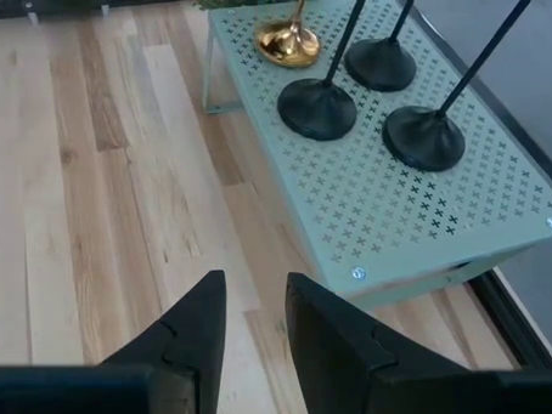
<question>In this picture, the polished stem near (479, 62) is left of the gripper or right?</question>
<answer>right</answer>
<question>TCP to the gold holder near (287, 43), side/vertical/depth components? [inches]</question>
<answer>right 2.1, up 3.2, forward 12.3</answer>
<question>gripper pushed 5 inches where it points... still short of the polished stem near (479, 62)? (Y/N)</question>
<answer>Y</answer>
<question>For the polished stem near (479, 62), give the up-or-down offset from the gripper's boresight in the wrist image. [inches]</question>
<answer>up 2.5</answer>
